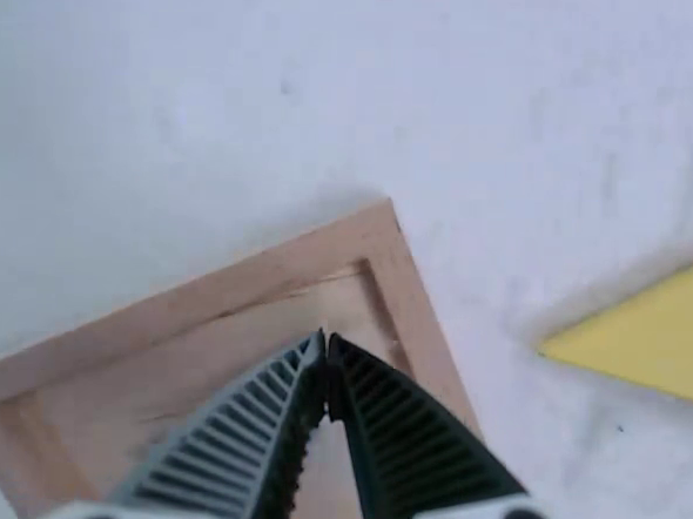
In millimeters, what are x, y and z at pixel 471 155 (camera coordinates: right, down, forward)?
(28, -24, 120)

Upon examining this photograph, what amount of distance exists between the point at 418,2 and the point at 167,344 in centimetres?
10.0

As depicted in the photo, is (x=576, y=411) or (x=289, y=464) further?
(x=576, y=411)

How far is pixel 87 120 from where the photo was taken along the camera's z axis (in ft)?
0.407

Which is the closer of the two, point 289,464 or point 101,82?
point 289,464

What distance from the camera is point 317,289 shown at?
12.9cm

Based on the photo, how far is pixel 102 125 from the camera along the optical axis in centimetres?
12.4

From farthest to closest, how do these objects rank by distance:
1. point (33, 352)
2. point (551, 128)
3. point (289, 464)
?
point (33, 352)
point (551, 128)
point (289, 464)

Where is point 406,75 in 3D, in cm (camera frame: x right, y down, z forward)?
(1.3, -4.1, 11.7)

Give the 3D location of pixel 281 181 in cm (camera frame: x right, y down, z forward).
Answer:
(-1.5, -1.8, 12.4)

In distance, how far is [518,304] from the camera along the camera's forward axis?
0.127 meters

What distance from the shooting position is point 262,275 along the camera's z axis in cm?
12.8

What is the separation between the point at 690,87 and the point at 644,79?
1.0 cm

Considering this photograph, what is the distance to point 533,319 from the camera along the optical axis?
0.420 ft

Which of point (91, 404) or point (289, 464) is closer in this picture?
point (289, 464)

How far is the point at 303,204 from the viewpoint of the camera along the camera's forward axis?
125 mm

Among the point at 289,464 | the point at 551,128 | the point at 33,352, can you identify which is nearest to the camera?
the point at 289,464

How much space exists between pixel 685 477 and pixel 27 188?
0.180 metres

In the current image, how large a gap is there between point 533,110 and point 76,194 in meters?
0.108

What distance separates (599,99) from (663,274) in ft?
0.143

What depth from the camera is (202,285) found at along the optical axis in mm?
129

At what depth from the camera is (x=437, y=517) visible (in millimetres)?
76

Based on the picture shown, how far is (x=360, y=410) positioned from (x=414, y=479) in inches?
0.72
